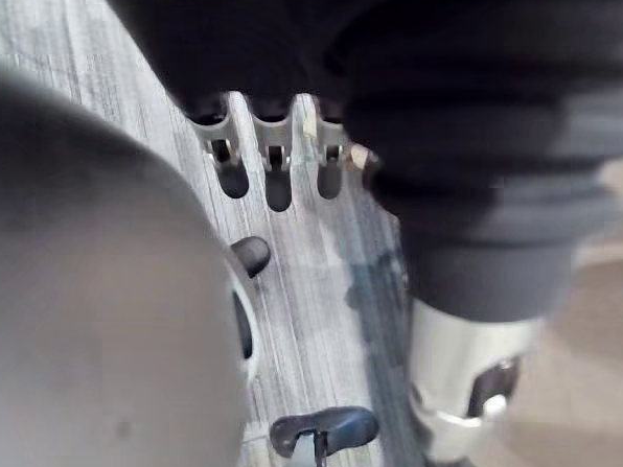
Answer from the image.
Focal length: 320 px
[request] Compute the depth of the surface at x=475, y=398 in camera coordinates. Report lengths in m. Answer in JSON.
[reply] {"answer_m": 0.074}
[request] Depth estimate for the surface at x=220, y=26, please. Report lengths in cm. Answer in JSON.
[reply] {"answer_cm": 6.8}
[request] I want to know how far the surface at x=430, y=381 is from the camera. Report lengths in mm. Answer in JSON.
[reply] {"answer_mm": 76}
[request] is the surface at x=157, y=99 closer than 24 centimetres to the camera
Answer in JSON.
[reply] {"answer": false}
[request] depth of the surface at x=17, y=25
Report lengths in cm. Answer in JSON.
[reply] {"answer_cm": 54.5}
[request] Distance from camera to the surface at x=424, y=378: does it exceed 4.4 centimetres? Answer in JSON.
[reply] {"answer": true}
